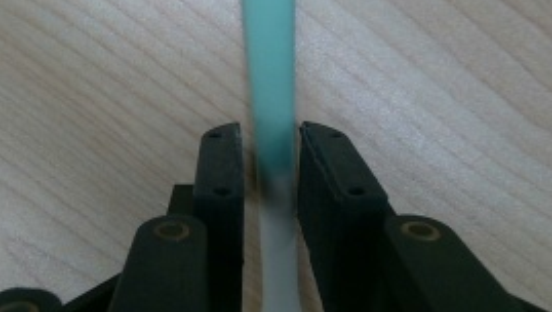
Between the surface at (179, 148) and the surface at (140, 169), how far is it?
=> 1.2 cm
What's the z-distance of the surface at (179, 148) from the camera?
=> 11.6 cm
Tell me which of the surface at (444, 288) and the surface at (140, 169) is more distant from the lens.
=> the surface at (140, 169)
Can you tell if the surface at (286, 187) is more than 4.4 cm away from the camera? Answer yes or no.
=> yes
Give the 3D distance separating the surface at (286, 187) and the surface at (222, 105).
=> 2.9 cm
